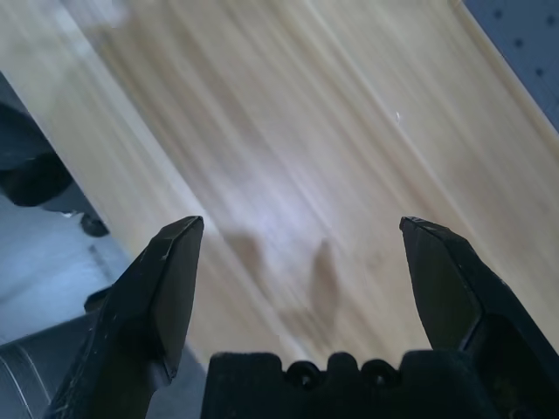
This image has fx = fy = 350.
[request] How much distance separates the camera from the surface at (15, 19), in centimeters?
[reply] Depth: 21.0 cm.
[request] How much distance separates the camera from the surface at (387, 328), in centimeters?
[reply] Depth: 21.3 cm.
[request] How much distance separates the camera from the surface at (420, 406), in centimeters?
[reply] Depth: 5.3 cm.
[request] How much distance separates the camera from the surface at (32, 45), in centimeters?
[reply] Depth: 21.0 cm.
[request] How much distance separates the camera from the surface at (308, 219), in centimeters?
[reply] Depth: 21.6 cm.
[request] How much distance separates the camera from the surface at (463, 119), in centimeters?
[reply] Depth: 23.8 cm.
